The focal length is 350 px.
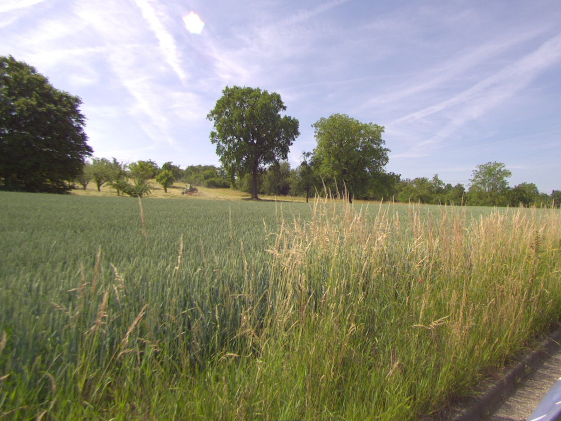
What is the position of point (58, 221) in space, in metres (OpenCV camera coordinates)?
(-4.53, 0.21, 7.25)

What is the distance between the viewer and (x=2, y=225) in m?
6.26

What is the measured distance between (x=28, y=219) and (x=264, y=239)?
517 cm

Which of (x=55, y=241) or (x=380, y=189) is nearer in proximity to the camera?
(x=55, y=241)

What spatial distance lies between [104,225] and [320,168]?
1997 inches

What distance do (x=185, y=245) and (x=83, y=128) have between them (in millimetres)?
40353

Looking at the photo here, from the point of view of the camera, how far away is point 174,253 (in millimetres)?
4247

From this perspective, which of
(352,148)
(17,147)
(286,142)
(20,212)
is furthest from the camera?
(286,142)

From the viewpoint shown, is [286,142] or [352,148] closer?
[352,148]

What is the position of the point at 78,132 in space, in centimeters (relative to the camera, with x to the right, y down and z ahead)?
(-2030, -761, 3557)

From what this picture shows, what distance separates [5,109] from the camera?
2969 centimetres

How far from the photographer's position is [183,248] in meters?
4.71

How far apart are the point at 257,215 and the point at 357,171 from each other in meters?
47.4

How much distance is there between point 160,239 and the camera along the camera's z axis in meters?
5.23

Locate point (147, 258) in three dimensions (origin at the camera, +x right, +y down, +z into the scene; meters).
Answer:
(-1.66, 0.57, 4.41)

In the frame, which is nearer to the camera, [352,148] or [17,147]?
[17,147]

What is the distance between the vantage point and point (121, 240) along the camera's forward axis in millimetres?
5132

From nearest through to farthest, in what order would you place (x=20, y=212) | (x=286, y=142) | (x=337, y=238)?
(x=337, y=238)
(x=20, y=212)
(x=286, y=142)

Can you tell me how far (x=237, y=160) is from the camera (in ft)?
194

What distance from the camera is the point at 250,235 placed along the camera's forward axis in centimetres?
585

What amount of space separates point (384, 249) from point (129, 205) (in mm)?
10500

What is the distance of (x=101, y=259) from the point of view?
12.2ft

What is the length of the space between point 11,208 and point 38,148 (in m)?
27.6
